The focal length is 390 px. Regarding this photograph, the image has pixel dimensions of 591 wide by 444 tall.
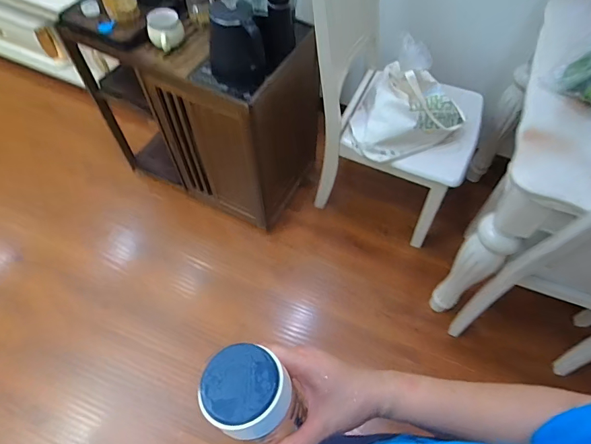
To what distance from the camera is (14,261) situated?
1.601 m

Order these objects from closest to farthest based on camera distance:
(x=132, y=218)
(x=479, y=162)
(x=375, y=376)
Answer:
(x=375, y=376) < (x=479, y=162) < (x=132, y=218)

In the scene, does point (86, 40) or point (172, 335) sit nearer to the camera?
point (86, 40)

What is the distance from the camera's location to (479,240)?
0.982 metres

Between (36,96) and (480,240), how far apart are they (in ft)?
6.965

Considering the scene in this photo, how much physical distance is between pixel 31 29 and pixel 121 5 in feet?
3.522

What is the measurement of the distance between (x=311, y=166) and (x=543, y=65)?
3.136ft

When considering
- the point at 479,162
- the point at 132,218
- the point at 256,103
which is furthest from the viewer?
the point at 132,218

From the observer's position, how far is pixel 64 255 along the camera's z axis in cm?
165.4

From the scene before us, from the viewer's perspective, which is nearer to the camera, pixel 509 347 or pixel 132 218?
pixel 509 347

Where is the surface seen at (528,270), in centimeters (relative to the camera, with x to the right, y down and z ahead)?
(62.4, 13.0, 98.7)

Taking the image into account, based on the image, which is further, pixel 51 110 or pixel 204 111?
pixel 51 110

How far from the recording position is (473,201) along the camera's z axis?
170.9 cm

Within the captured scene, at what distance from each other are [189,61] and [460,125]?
2.619ft

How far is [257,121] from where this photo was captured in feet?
3.455

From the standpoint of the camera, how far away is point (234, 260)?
1.517 m

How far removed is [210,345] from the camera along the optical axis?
131.5 centimetres

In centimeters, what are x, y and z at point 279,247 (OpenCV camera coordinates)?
(-5.1, 10.1, 150.9)

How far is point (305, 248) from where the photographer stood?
1.482m

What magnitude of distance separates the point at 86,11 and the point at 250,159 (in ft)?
1.999

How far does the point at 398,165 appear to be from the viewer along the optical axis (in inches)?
47.53

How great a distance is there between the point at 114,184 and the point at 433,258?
1.432 meters

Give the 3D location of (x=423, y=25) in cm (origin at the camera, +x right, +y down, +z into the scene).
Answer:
(53.7, -80.7, 159.7)
